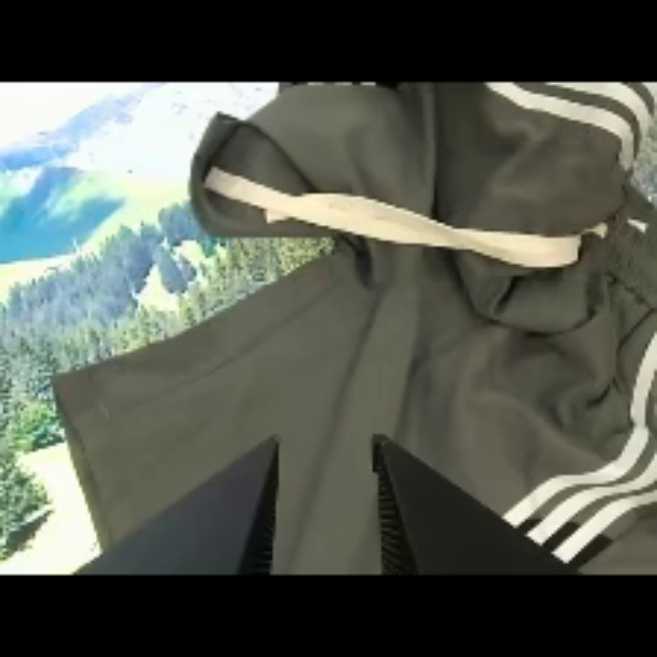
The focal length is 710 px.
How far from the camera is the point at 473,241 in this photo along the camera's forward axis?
45.3cm

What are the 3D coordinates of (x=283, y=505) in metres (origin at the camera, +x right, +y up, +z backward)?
(-0.014, -0.101, -0.429)

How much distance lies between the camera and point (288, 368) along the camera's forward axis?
0.46 m

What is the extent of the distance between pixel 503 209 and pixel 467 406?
12.8 centimetres

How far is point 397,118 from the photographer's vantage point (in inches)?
17.63

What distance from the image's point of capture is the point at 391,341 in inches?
18.38

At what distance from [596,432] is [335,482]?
17.8 cm

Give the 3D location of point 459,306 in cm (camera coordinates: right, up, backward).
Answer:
(10.4, 2.3, -48.0)

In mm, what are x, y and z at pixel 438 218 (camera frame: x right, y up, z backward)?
(86, 79, -459)

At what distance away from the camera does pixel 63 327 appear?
1.477ft

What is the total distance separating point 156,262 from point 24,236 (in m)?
0.09

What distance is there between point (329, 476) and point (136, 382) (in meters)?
0.14

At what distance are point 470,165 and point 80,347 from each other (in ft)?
0.89

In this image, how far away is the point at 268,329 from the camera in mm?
462

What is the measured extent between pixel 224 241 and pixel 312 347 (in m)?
0.10

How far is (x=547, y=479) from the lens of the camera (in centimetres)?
45.0

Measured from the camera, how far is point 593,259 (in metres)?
0.47

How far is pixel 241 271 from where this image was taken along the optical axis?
474 mm
